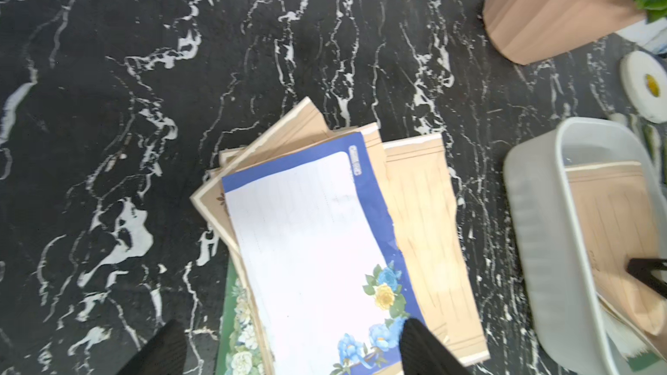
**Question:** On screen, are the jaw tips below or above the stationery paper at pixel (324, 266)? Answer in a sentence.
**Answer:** In the shot, the jaw tips are below the stationery paper at pixel (324, 266).

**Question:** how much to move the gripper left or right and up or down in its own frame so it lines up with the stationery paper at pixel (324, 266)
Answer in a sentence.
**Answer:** It's 2.3 cm to the right and 7.1 cm down.

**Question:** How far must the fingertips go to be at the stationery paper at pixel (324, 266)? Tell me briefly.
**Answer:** 12.7 cm away.

